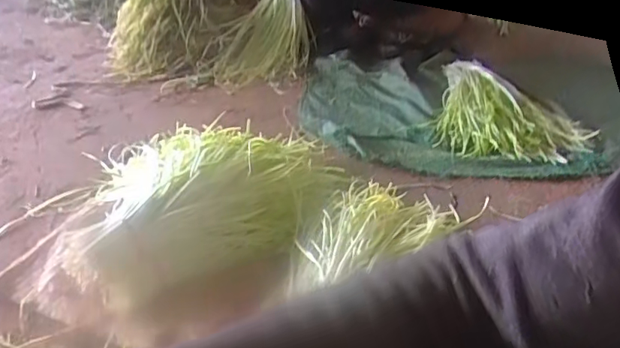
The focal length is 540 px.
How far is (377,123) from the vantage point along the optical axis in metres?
1.590

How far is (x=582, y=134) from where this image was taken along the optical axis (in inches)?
62.15

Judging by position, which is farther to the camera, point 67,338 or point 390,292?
point 67,338

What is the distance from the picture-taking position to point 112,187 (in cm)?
137.5

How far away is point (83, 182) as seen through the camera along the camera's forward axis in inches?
55.72

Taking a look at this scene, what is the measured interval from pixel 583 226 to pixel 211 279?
3.016ft

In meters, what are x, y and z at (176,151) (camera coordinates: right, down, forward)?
(-0.327, -0.054, 1.322)

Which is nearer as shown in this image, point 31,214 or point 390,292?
point 390,292

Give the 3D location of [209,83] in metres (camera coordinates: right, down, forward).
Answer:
(-0.537, -0.485, 2.885)

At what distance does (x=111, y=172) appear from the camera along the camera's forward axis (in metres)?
1.437

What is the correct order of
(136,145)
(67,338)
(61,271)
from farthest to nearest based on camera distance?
1. (136,145)
2. (61,271)
3. (67,338)

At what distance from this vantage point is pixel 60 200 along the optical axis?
52.36 inches

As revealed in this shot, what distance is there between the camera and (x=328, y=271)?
3.358ft

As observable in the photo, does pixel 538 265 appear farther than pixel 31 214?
No

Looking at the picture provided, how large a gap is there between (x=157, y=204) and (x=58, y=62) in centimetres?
166.1

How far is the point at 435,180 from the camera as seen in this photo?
1395 mm

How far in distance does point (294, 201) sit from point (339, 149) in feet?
0.920

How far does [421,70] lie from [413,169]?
513 millimetres

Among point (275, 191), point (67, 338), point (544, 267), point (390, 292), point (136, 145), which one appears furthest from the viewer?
point (136, 145)

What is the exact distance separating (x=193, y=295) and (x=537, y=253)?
2.991 ft

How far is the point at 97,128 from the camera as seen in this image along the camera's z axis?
64.55 inches

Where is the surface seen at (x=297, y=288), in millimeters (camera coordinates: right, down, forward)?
(-23, 213, 1004)

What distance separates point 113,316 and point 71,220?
33.6cm
